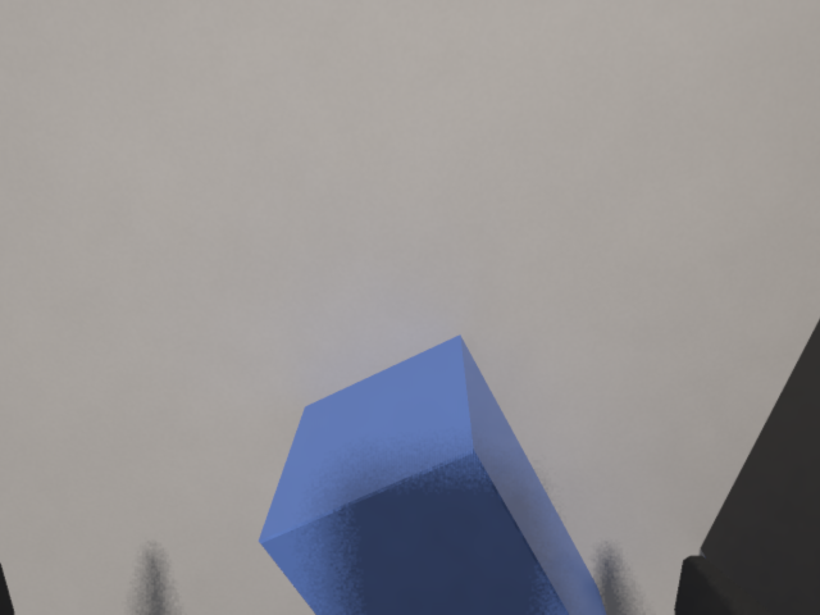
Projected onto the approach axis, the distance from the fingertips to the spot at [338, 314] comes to 4 centimeters.
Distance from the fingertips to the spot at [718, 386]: 8 centimeters.
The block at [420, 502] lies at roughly 9 centimeters from the camera.
